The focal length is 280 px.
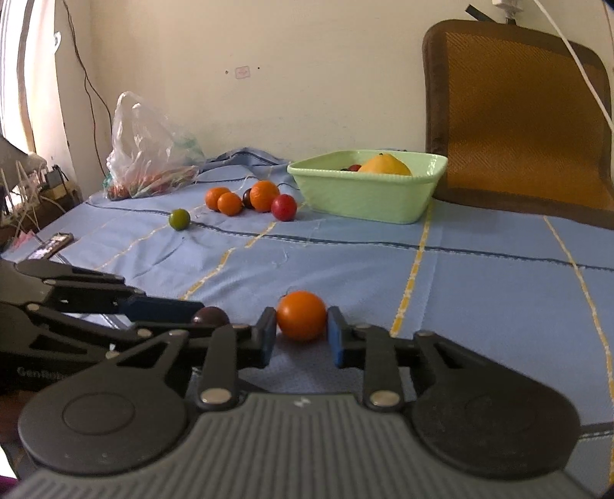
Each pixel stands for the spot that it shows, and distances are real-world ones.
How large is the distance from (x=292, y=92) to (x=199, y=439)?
0.546 metres

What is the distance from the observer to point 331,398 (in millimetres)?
56

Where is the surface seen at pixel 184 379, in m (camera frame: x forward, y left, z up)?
(0.077, 0.036, -0.041)

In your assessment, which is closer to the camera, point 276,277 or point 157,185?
point 276,277

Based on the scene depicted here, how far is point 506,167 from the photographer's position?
358 millimetres

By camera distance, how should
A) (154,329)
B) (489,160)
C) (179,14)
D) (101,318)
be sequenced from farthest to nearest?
(179,14)
(489,160)
(101,318)
(154,329)

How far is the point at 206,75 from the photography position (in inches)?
20.62

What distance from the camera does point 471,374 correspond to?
0.057m

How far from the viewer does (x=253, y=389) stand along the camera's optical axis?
0.445ft

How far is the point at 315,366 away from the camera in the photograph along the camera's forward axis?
14.6cm

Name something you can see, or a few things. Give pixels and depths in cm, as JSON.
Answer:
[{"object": "plastic bag", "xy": [150, 153], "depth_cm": 52.1}, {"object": "dark fruit", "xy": [210, 315], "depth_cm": 16.1}, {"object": "orange tomato-like fruit", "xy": [301, 315], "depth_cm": 13.9}]

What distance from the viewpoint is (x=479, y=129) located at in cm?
36.2

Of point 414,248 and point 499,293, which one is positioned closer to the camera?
point 499,293

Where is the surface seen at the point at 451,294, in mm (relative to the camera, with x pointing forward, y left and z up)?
(178, -106, -34)

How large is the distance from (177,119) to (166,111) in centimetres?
4.4

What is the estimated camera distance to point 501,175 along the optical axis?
36.4 centimetres

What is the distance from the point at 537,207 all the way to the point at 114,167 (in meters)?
0.771

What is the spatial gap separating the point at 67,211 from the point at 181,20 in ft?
2.101
